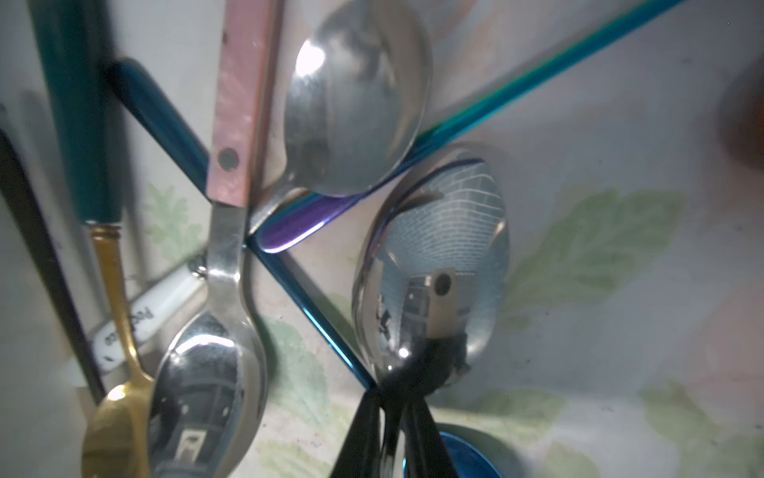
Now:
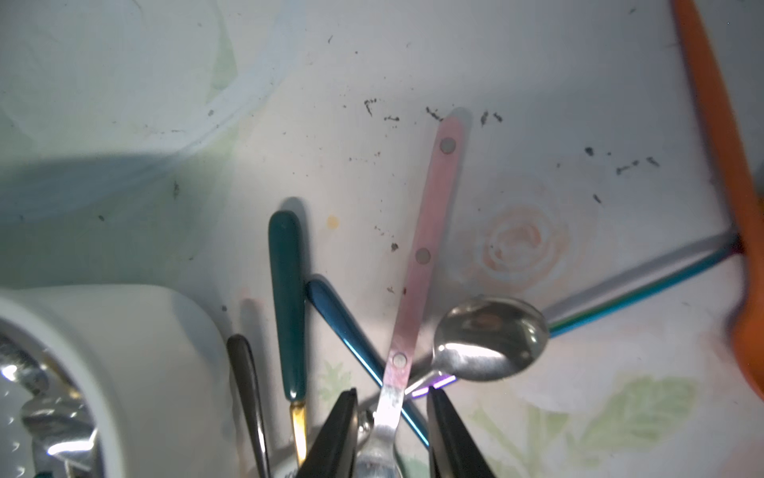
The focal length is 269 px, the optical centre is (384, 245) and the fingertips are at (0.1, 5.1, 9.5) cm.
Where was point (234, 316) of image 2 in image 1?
[17, 119]
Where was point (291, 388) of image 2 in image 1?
[86, 209]
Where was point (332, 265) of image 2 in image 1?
[145, 42]
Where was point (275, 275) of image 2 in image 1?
[42, 44]
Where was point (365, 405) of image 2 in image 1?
[204, 245]
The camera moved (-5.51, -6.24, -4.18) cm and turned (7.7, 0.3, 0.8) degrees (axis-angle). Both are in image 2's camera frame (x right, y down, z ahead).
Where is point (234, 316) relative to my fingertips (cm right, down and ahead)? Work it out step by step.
In image 1: (17, 119)
Lens distortion: small
With the camera's turn undone = (17, 119) rotated by (-7.7, -0.3, -0.8) degrees = (30, 165)
Disparity in x = 30 − 234 = -204 px
Pixels from centre = 30 − 384 = -354 px
Depth = (focal length × move right − pixels from centre × move ahead) / disparity = (269 × (-5.51) − (-354) × (-4.18)) / (-204) = (-1482.19 − 1479.72) / (-204) = -2961.91 / (-204) = 14.5 cm
Right of the camera ≈ -8.1 cm
Down from the camera ≈ 3.6 cm
From the fingertips = (right, down, depth) − fingertips = (-8.1, 3.6, 14.5) − (0.1, 5.1, 9.5) = (-8.2, -1.5, 5.0) cm
Between the fingers? no
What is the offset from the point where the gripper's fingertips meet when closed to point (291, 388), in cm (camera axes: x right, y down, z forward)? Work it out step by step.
In image 1: (86, 209)
Lens distortion: small
With the camera's turn undone = (86, 209) rotated by (-7.7, -0.3, -0.8) degrees = (85, 249)
Disparity in x = 85 − 291 = -206 px
Pixels from centre = 85 − 384 = -299 px
Depth = (focal length × move right − pixels from centre × move ahead) / disparity = (269 × (-5.51) − (-299) × (-4.18)) / (-206) = (-1482.19 − 1249.82) / (-206) = -2732.01 / (-206) = 13.3 cm
Right of the camera ≈ -4.6 cm
Down from the camera ≈ 6.6 cm
From the fingertips = (right, down, depth) − fingertips = (-4.6, 6.6, 13.3) − (0.1, 5.1, 9.5) = (-4.7, 1.5, 3.8) cm
Between the fingers? no
